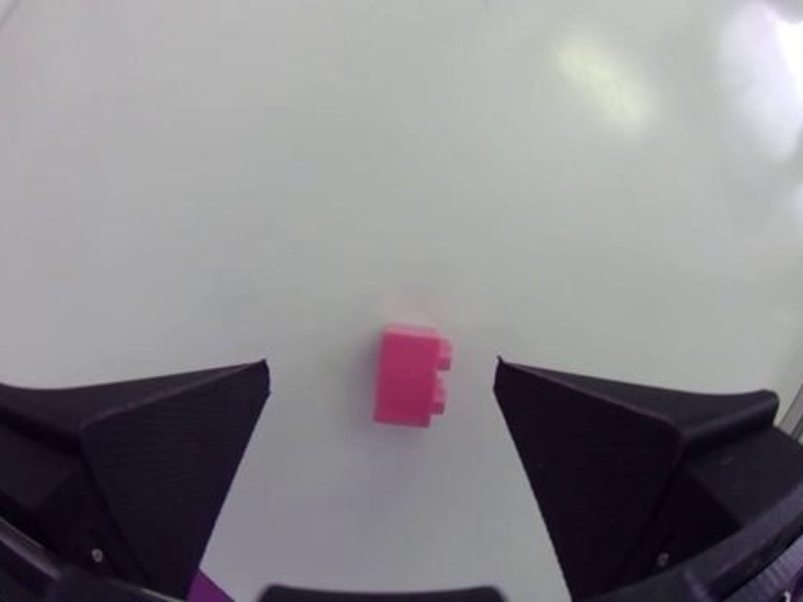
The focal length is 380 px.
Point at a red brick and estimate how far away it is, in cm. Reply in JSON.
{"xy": [410, 375], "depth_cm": 12.2}
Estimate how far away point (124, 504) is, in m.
0.042
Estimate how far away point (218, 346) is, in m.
0.162
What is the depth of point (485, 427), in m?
0.148
